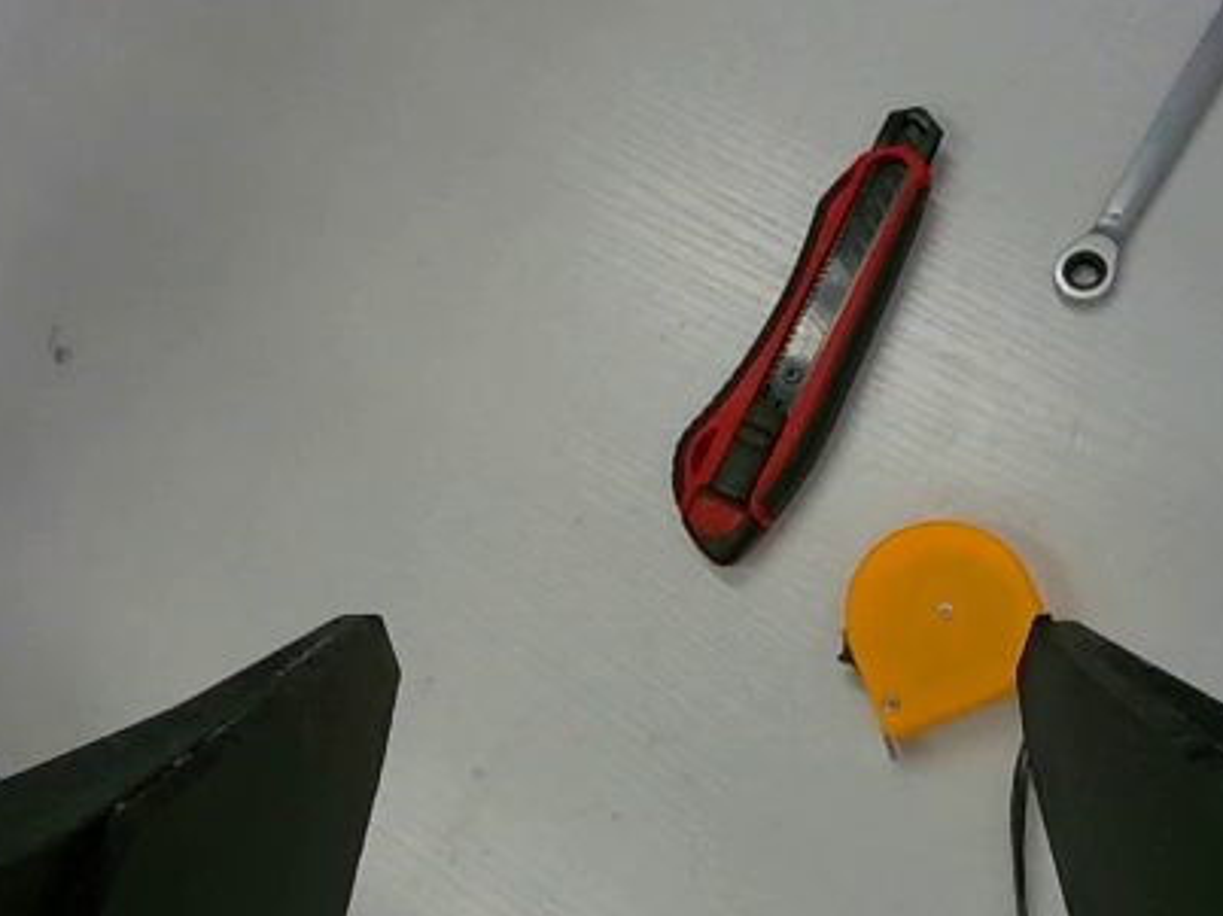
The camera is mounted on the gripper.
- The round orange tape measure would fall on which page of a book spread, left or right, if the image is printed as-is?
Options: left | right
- right
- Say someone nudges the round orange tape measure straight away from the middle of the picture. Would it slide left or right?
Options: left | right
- right
